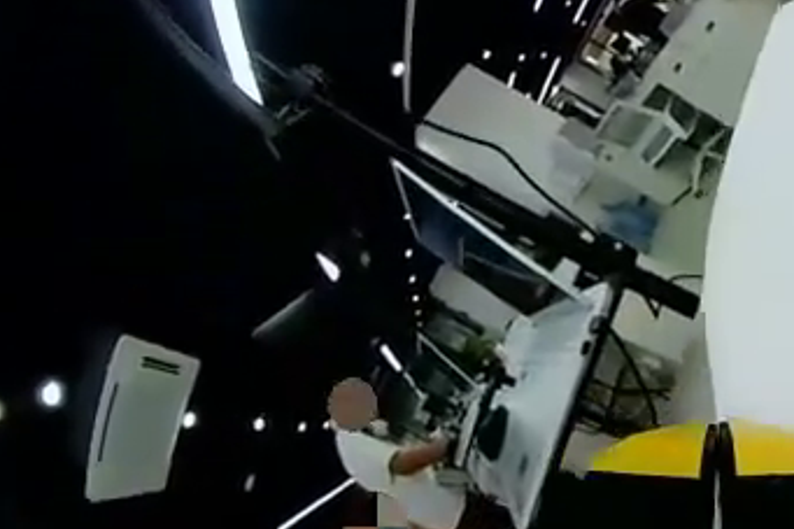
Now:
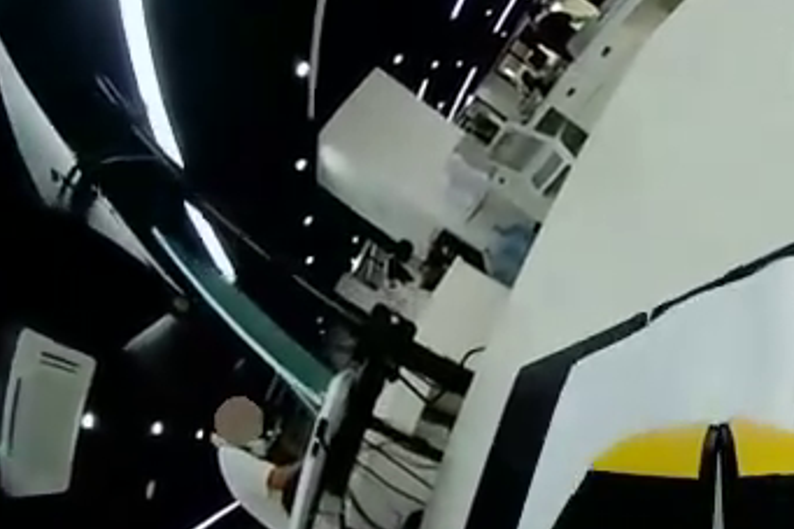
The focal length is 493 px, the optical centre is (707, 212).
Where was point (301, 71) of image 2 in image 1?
[396, 70]
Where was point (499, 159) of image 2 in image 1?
[607, 137]
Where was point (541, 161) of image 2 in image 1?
[651, 136]
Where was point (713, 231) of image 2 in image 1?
out of view
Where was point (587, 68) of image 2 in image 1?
[691, 44]
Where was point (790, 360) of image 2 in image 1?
out of view
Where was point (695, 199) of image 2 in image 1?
out of view
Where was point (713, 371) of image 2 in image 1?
out of view
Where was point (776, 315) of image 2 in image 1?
out of view
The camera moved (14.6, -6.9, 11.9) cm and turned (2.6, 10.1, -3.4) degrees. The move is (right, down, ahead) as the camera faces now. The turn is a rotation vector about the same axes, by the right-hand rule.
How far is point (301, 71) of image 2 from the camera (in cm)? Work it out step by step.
Same point in image 1: (396, 70)
Lens distortion: too large to triangulate
Estimated depth ≈ 272.6 cm
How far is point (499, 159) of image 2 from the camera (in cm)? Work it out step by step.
Same point in image 1: (607, 137)
Lens distortion: too large to triangulate
Estimated depth ≈ 316.9 cm
